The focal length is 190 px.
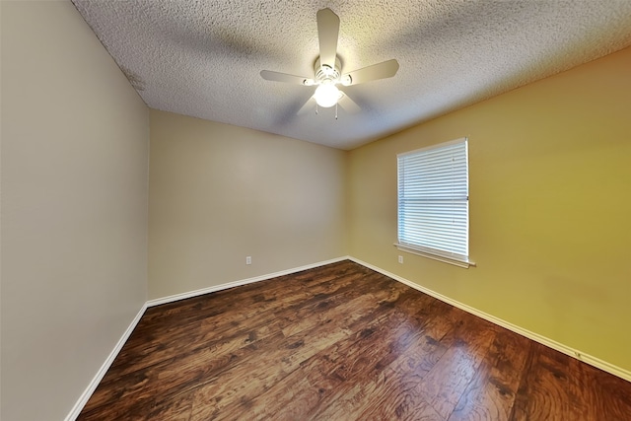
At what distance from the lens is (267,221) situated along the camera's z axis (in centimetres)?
304

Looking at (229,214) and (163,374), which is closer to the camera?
(163,374)

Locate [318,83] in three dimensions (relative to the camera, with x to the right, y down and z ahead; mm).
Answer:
(27, -984, 1463)

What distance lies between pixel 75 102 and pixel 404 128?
328 centimetres

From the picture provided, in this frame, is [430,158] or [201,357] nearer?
[201,357]

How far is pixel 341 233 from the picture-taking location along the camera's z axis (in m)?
3.93

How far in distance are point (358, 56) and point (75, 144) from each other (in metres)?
1.95

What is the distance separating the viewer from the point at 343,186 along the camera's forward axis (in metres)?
3.95

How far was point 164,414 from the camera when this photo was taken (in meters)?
1.11

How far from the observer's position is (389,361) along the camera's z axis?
4.91 feet

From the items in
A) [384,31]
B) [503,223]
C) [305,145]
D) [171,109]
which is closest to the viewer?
[384,31]

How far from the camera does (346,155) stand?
156 inches

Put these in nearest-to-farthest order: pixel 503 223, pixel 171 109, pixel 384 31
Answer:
pixel 384 31 → pixel 503 223 → pixel 171 109

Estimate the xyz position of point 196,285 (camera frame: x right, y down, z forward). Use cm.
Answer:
(-158, 100, 251)

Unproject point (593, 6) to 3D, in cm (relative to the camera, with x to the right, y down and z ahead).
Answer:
(158, -116, 108)

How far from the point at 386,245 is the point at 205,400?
283cm

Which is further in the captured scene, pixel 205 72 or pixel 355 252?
pixel 355 252

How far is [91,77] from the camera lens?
125 cm

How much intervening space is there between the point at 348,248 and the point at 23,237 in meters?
3.82

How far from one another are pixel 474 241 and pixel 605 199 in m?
0.91

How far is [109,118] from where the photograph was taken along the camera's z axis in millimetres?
1455

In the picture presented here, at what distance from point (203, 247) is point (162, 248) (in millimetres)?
436

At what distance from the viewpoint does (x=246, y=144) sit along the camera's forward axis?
2816 millimetres
